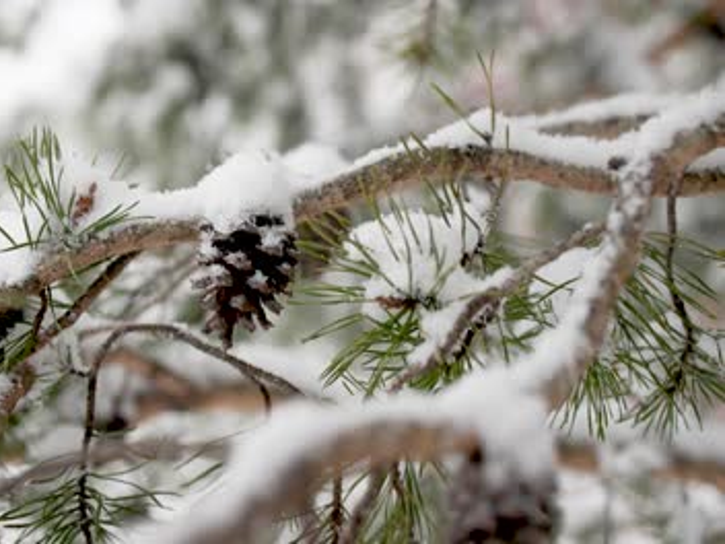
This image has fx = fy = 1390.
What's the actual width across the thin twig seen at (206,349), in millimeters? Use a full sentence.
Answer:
The thin twig seen at (206,349) measures 4 mm across.
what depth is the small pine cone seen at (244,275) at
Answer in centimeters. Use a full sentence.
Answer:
Along the camera's viewing axis, the small pine cone seen at (244,275) is 54.7 cm out.
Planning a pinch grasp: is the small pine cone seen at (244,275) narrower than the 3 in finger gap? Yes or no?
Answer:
Yes.
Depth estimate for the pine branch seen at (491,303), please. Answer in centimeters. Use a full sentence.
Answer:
The distance from the camera to the pine branch seen at (491,303) is 48.4 cm.
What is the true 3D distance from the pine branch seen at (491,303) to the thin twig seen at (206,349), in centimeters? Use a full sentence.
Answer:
Going straight from the pine branch seen at (491,303) to the thin twig seen at (206,349) covers 12.1 cm.
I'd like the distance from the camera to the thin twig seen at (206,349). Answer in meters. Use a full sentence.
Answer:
The depth of the thin twig seen at (206,349) is 0.549 m.
